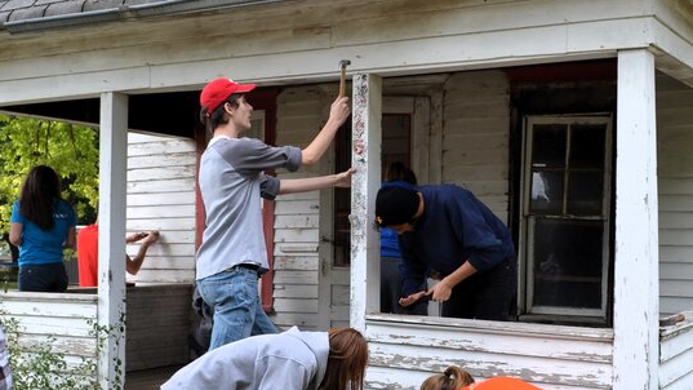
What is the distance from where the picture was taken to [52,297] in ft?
22.8

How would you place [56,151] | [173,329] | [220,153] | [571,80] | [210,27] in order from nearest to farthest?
[220,153]
[210,27]
[571,80]
[173,329]
[56,151]

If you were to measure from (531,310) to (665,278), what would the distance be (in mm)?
1130

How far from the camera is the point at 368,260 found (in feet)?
18.1

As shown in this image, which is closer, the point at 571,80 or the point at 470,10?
the point at 470,10

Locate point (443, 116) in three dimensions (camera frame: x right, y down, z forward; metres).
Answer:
(0.84, -0.68, 8.04)

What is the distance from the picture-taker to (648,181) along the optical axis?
460cm

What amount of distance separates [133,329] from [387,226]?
4.21 m

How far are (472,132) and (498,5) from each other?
288cm

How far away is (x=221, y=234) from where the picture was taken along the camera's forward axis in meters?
4.82

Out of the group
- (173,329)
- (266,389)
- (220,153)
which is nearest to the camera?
(266,389)

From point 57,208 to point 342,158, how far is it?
2.70 meters

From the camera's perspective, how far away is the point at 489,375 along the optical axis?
16.5 feet

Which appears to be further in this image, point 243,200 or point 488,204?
point 488,204

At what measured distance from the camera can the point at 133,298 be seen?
8.77m

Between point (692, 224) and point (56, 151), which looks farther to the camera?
point (56, 151)

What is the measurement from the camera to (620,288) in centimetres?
462

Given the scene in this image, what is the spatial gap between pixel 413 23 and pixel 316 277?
3.71m

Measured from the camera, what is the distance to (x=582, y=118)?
299 inches

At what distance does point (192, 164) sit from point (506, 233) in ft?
15.8

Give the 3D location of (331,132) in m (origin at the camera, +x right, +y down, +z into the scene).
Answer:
(-0.08, -0.33, 4.92)

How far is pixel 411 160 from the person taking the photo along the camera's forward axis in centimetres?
818

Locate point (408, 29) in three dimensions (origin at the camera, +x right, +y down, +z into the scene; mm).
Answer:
(364, -970, 5430)
